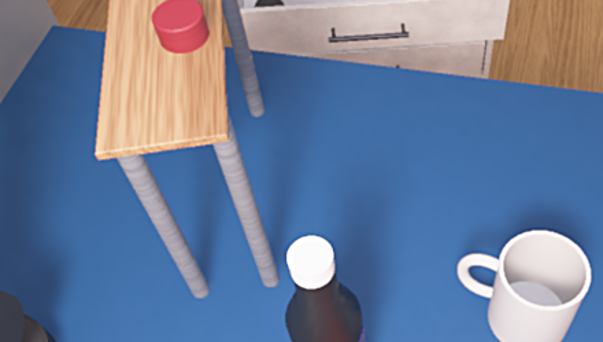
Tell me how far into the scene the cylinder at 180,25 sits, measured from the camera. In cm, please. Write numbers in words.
fifty-two centimetres
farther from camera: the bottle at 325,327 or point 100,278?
point 100,278
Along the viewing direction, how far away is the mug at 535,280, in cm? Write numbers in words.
sixty-seven centimetres
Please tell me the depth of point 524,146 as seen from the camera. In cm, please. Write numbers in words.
seventy-eight centimetres
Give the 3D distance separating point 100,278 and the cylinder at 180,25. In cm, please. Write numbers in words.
thirty-three centimetres
